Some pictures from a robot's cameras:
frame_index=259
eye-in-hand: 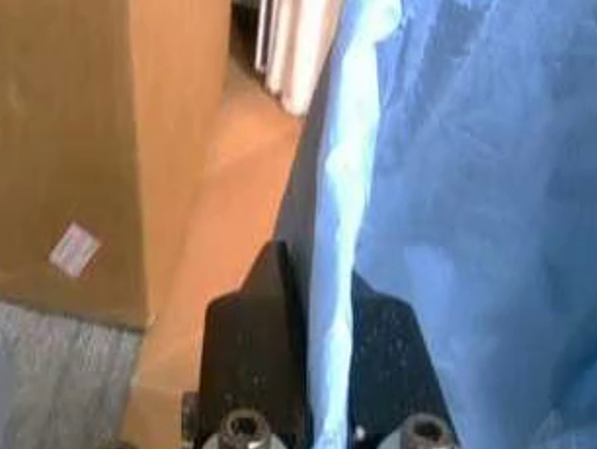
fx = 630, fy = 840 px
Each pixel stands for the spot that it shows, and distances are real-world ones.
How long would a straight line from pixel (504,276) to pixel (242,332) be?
That's roughly 17 centimetres.
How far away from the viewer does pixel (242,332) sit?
Somewhere near 12 centimetres.
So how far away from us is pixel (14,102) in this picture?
It's roughly 46 centimetres from the lens.
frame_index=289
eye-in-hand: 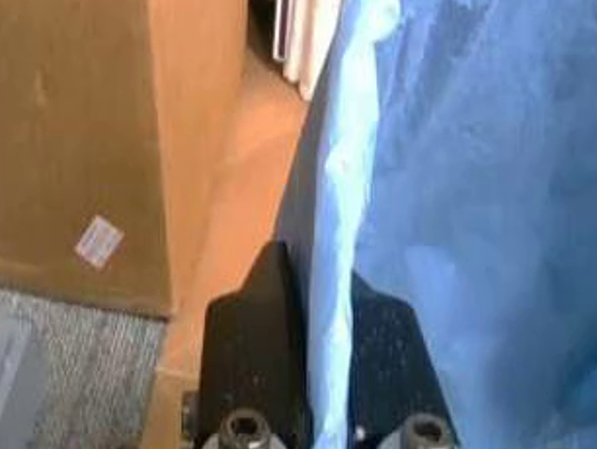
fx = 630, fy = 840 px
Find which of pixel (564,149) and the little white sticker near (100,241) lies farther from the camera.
The little white sticker near (100,241).
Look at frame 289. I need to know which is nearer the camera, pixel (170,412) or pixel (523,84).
Pretty sure it's pixel (523,84).
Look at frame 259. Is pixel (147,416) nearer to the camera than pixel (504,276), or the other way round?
Pixel (504,276) is closer to the camera.
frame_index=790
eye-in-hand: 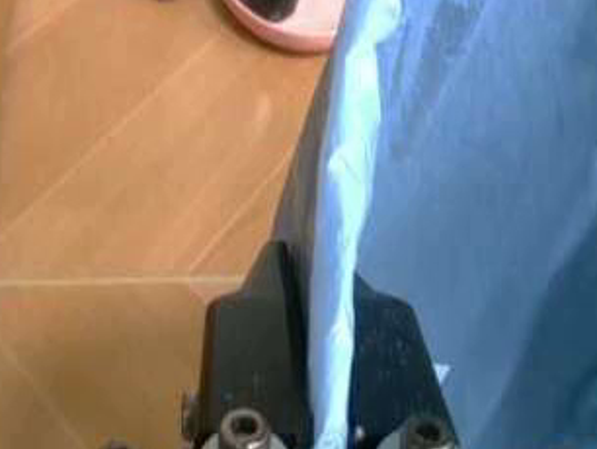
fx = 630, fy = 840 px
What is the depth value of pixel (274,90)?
The depth is 68 centimetres.
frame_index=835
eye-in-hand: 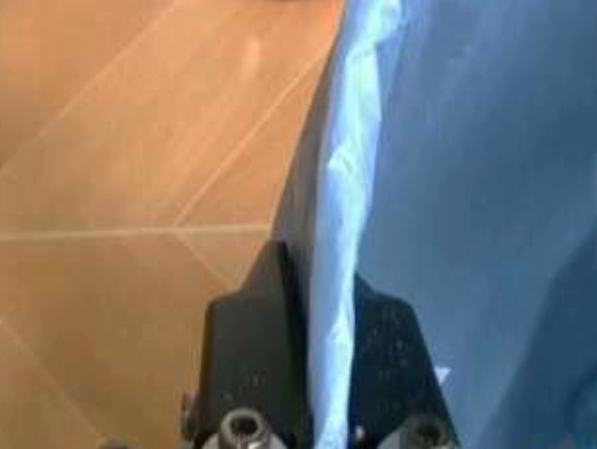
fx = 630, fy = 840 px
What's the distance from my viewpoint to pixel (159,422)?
Somewhere near 47 centimetres.
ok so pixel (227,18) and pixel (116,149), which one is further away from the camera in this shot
Looks like pixel (227,18).
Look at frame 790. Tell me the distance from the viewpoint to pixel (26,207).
57 centimetres, roughly.
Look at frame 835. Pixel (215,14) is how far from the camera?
66 centimetres from the camera.
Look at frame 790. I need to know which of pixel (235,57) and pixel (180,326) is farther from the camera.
My answer is pixel (235,57).
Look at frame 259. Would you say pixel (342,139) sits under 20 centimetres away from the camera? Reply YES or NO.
YES
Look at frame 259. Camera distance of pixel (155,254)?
Pixel (155,254) sits about 56 centimetres away.
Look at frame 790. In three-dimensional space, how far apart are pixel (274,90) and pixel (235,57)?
approx 5 centimetres
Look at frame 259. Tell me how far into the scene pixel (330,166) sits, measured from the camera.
The depth is 10 centimetres.
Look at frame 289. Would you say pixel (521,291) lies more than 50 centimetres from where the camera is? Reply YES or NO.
NO
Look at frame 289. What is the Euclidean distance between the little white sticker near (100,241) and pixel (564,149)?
~43 centimetres
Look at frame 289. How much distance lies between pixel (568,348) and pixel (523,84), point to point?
~10 centimetres
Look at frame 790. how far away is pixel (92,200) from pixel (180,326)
My estimate is 13 centimetres.
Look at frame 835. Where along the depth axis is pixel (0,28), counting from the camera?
61 centimetres from the camera.
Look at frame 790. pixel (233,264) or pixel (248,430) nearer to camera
Pixel (248,430) sits closer.
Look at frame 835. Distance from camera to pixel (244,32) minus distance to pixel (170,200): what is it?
10 centimetres behind.
